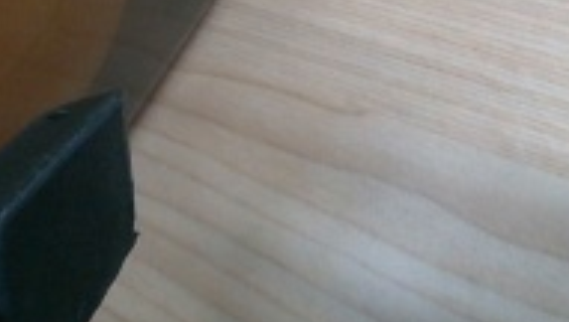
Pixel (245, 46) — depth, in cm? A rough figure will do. 18cm
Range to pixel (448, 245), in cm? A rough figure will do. 14cm
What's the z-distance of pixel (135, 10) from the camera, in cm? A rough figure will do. 16cm
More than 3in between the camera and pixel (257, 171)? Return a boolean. true
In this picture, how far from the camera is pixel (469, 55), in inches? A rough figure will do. 6in
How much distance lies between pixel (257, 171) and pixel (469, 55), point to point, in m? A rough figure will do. 0.06m
